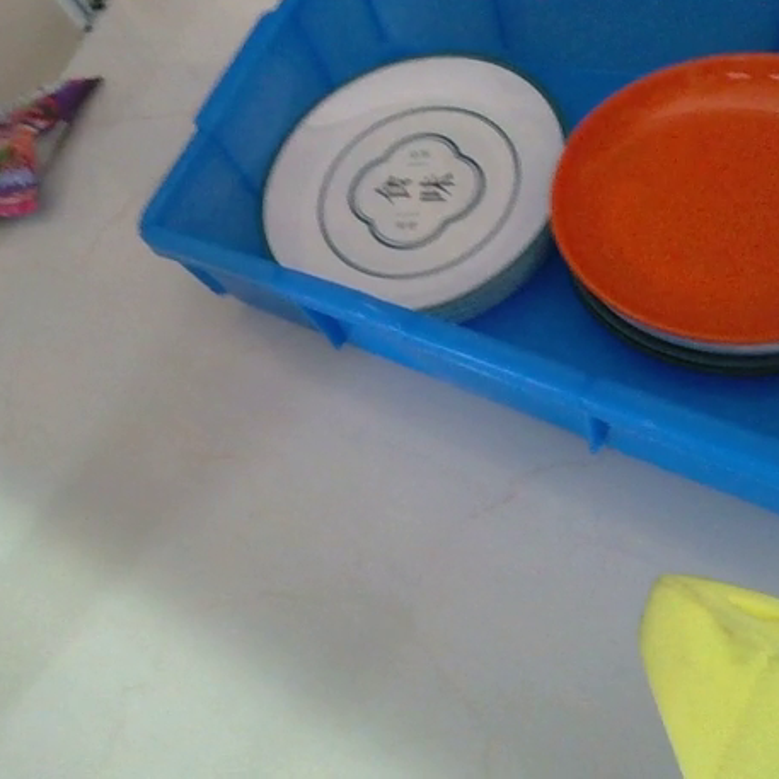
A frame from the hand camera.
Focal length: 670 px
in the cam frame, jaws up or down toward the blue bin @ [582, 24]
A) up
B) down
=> A
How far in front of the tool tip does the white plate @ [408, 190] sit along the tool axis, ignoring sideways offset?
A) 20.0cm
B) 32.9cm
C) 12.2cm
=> B
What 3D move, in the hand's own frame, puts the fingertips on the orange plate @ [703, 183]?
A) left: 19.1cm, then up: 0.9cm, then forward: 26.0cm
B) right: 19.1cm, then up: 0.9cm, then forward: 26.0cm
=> B
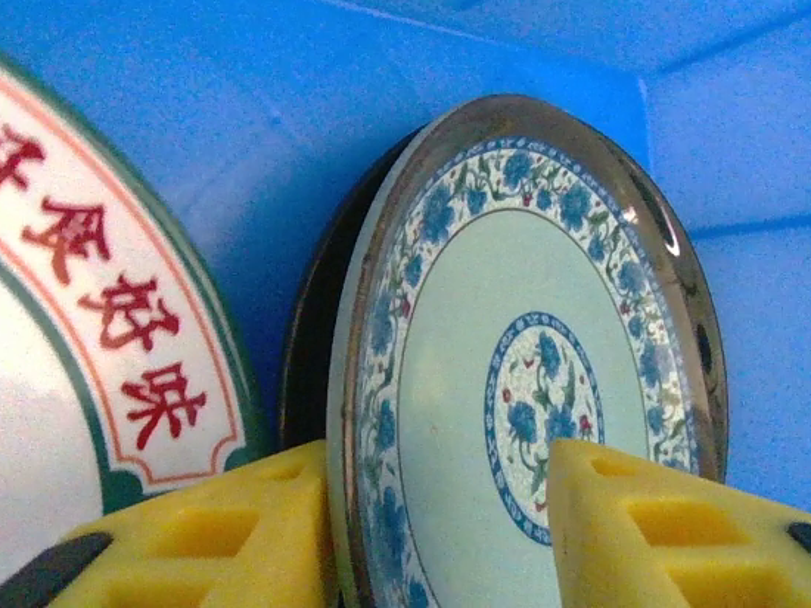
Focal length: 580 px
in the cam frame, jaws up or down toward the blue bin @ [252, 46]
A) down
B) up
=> B
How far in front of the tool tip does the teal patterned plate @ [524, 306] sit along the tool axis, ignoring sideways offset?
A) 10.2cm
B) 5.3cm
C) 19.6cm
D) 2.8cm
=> B
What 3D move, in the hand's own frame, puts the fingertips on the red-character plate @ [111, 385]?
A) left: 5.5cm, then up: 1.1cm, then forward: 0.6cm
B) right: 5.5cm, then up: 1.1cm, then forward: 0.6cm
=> A
